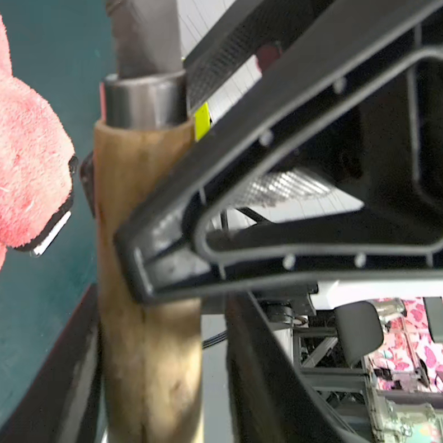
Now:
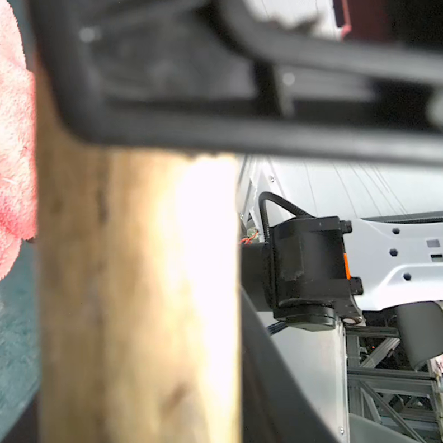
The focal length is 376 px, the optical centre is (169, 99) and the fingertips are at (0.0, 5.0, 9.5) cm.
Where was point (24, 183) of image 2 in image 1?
[16, 191]
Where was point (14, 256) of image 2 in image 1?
[0, 264]
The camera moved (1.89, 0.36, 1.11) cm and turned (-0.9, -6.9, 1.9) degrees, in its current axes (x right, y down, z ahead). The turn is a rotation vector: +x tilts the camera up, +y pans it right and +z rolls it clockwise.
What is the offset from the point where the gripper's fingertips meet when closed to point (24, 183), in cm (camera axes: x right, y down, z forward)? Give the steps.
Match in image 1: (16, 191)
Lens distortion: small
With the camera's turn undone = (16, 191) rotated by (0.9, 6.9, -1.9) degrees = (70, 185)
Shift in x = 70 − 24 = 46 px
Pixels from centre = 70 − 169 = -99 px
Depth = (focal length × move right − pixels from centre × move ahead) / shift = (376 × 1.89 − (-99) × 1.11) / 46 = (710.64 − (-109.89)) / 46 = 820.53 / 46 = 17.8 cm
Right of the camera ≈ -6.9 cm
Down from the camera ≈ 3.7 cm
From the fingertips = (right, down, depth) − fingertips = (-6.9, 3.7, 17.8) − (0.0, 5.0, 9.5) = (-6.9, -1.3, 8.3) cm
Between the fingers? no
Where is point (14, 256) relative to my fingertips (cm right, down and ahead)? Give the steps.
Match in image 1: (0, 264)
Lens distortion: small
With the camera's turn undone = (0, 264) rotated by (0.9, 6.9, -1.9) degrees = (58, 254)
Shift in x = 58 − 14 = 44 px
Pixels from centre = 58 − 169 = -111 px
Depth = (focal length × move right − pixels from centre × move ahead) / shift = (376 × 1.89 − (-111) × 1.11) / 44 = (710.64 − (-123.21)) / 44 = 833.85 / 44 = 19.0 cm
Right of the camera ≈ -7.8 cm
Down from the camera ≈ 7.4 cm
From the fingertips = (right, down, depth) − fingertips = (-7.8, 7.4, 19.0) − (0.0, 5.0, 9.5) = (-7.8, 2.4, 9.5) cm
Between the fingers? no
